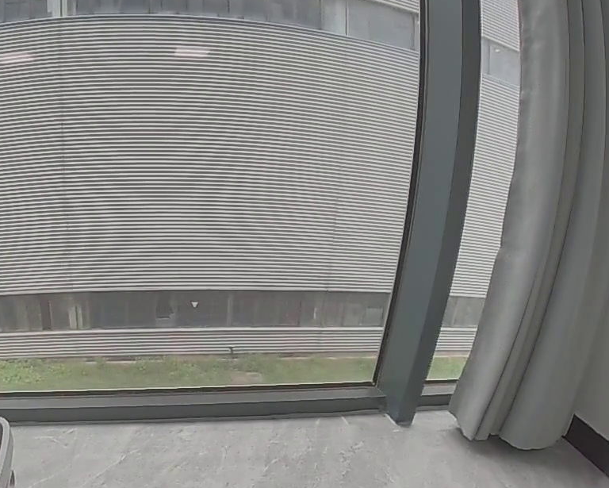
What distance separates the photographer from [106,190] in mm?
982

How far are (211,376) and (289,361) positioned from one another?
25.0 cm

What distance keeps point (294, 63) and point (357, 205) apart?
0.41 m

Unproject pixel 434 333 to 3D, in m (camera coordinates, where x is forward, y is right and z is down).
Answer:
(1.235, 0.386, 0.240)

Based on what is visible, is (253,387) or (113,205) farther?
(253,387)

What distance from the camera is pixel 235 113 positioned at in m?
1.08

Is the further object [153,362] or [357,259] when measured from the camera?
[357,259]

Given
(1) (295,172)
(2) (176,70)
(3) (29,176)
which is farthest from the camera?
(1) (295,172)

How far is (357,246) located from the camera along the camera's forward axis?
1285mm

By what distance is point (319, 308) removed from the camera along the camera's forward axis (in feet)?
4.17

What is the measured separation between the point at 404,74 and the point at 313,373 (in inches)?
36.40

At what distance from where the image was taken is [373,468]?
3.284 feet

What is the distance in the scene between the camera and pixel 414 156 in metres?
1.30

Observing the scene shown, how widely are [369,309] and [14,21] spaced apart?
1.26m

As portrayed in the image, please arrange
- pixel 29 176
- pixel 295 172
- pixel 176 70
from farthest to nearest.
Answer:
pixel 295 172 → pixel 176 70 → pixel 29 176

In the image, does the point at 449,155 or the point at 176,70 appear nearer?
the point at 176,70

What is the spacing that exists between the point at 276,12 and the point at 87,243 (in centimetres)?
77.5

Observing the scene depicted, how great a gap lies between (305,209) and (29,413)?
0.96 metres

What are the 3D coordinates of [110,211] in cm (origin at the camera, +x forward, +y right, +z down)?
(99.2, -47.6, -10.2)

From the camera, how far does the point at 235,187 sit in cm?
111.4

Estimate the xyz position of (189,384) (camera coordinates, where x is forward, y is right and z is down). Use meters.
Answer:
(1.152, -0.330, 0.411)

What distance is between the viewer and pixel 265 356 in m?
1.23

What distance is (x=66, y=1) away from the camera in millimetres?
876
